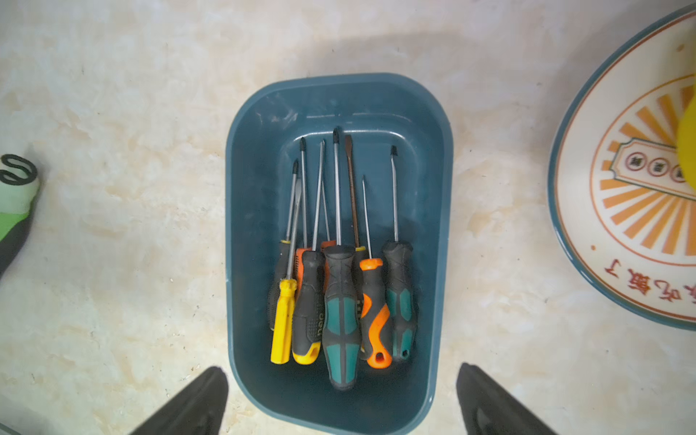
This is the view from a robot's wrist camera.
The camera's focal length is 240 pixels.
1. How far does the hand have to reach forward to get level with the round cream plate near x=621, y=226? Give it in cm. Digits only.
10
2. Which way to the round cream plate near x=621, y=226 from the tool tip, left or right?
right
